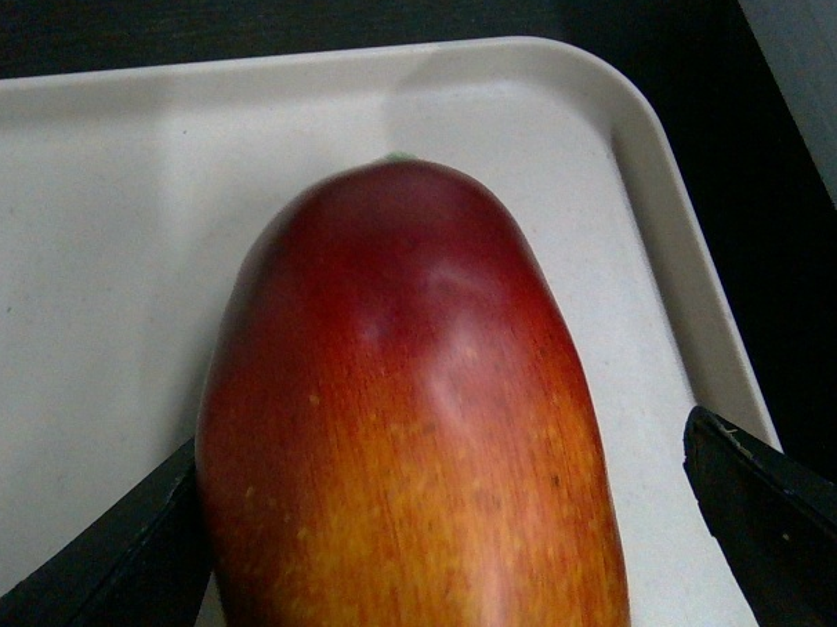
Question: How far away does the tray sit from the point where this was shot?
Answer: It's roughly 133 millimeters from the lens.

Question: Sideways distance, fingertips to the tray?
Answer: That's 78 millimeters to the left.

